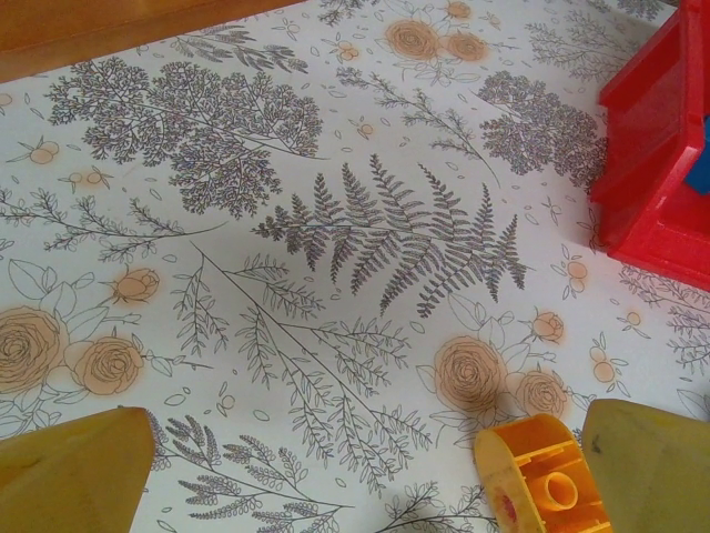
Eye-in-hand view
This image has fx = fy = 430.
Input: What's the depth of the point at (660, 221) in this frame? Use inches. Return JSON.
Output: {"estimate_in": 8.9}
Input: From the point at (201, 40), how far is the point at (568, 421)? Use inches. Return JSON.
Output: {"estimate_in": 12.5}
Input: Taking depth into account, what's the distance between the point at (124, 43) and the point at (660, 221)? Use inches. Return JSON.
Output: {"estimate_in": 12.8}
